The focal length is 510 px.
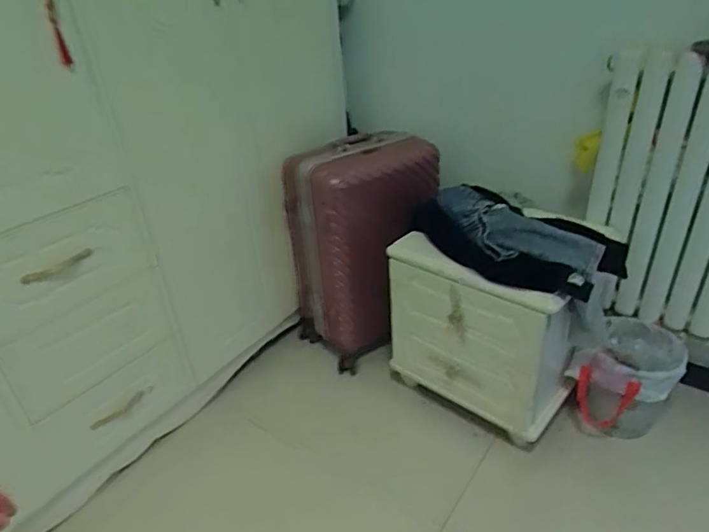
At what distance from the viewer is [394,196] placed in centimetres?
131.6

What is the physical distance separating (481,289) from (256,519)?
831mm

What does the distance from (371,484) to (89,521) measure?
0.69 meters

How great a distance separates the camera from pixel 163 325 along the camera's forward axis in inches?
51.17

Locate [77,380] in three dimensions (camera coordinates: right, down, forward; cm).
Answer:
(-61.2, 25.3, 111.9)

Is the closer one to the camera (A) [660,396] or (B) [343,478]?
(A) [660,396]

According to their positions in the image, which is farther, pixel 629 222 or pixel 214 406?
pixel 214 406

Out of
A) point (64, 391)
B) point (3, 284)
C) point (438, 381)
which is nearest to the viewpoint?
point (3, 284)

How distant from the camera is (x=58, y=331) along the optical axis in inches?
41.10

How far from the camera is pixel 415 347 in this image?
1370 millimetres

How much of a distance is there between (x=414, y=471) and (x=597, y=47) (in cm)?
118.6

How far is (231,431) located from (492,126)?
1152mm

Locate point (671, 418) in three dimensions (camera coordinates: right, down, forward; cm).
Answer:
(81.2, 39.1, 129.8)

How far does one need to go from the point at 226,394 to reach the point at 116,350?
0.40m

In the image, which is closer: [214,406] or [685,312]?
[685,312]

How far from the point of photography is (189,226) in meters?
1.49

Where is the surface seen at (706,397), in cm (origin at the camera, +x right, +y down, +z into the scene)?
(91.4, 34.1, 131.3)

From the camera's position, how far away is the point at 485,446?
130.7 centimetres

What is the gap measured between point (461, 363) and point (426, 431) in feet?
0.83

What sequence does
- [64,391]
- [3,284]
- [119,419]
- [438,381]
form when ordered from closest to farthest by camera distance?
[3,284], [64,391], [119,419], [438,381]

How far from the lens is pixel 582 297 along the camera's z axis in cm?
103.9

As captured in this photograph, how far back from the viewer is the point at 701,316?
1.27m

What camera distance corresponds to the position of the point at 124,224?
1.15 m
